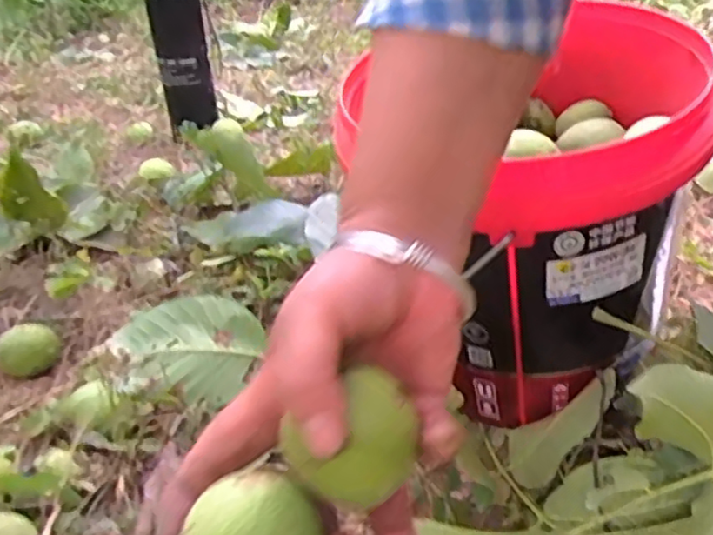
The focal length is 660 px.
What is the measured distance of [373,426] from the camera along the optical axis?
0.23m

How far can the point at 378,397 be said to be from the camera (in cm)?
24.1

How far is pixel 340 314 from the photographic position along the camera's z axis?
0.784 ft

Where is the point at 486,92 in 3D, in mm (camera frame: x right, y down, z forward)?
(55, -73, 276)

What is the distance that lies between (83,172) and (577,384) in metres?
0.74

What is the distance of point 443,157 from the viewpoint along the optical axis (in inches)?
10.80

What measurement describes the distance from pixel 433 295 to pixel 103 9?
256.2 centimetres

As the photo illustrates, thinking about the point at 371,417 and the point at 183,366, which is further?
the point at 183,366

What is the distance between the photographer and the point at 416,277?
0.874 ft

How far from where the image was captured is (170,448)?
1.748 feet

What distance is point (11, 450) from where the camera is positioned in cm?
56.5

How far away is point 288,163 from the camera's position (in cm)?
82.2

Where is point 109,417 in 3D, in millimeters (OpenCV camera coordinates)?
(-196, 120, 549)

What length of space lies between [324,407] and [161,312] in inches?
16.73

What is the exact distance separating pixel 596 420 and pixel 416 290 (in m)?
0.26

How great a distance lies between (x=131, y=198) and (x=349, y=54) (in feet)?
3.52

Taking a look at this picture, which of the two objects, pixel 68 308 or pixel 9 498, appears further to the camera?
pixel 68 308

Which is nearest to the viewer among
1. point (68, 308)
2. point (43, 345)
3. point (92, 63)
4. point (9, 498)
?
point (9, 498)

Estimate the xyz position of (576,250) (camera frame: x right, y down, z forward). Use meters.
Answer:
(0.137, -0.011, 0.402)

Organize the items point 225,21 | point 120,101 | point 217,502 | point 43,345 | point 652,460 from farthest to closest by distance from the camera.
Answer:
1. point 225,21
2. point 120,101
3. point 43,345
4. point 652,460
5. point 217,502

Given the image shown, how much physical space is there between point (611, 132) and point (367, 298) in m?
0.33

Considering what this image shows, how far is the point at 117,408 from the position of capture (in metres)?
0.56
